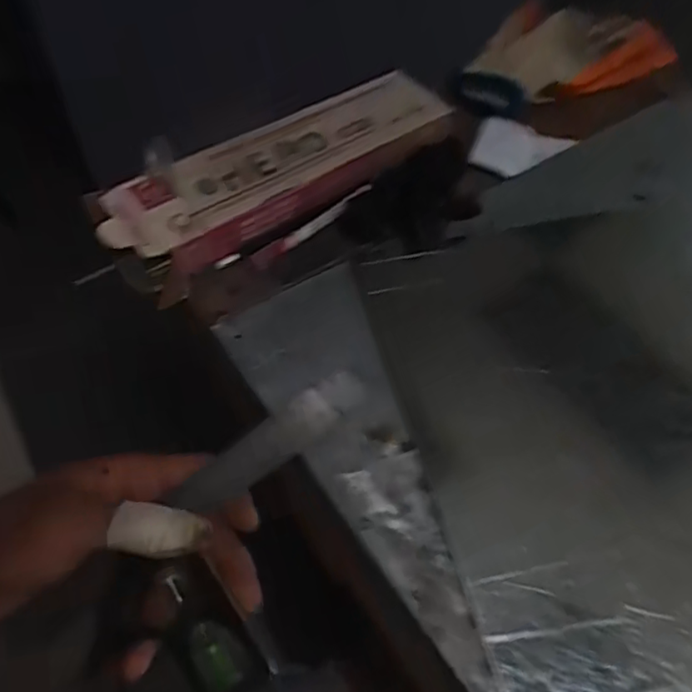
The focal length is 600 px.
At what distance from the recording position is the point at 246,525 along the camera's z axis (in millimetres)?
293

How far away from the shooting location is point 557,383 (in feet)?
1.427

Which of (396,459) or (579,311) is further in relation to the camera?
(579,311)

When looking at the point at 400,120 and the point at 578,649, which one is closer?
the point at 578,649

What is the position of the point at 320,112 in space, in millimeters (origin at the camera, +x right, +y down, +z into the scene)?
(-25, -222, 577)

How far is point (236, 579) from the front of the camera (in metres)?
0.273

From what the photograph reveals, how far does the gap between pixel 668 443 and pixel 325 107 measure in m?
0.415

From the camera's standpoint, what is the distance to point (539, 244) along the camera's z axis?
0.494m

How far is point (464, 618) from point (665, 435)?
0.616 ft

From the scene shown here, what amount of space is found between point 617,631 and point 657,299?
0.253 metres

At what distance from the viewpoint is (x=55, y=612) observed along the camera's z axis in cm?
28.4

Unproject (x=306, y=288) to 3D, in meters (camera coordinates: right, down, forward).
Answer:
(-0.033, -0.046, 0.485)

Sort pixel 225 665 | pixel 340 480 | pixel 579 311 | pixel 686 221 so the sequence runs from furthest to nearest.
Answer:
pixel 686 221 → pixel 579 311 → pixel 340 480 → pixel 225 665

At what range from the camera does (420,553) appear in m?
0.347

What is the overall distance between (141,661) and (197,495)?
0.253ft

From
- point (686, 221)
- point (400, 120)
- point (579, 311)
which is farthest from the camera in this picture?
point (400, 120)

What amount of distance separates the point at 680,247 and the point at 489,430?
0.237 m

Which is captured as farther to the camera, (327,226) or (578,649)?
(327,226)

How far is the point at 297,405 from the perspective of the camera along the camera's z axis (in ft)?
1.044

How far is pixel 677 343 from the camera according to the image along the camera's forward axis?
0.445m

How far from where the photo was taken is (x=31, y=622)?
0.284 meters

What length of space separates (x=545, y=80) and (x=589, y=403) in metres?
0.360

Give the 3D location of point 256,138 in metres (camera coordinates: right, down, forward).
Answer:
(-0.080, -0.186, 0.541)
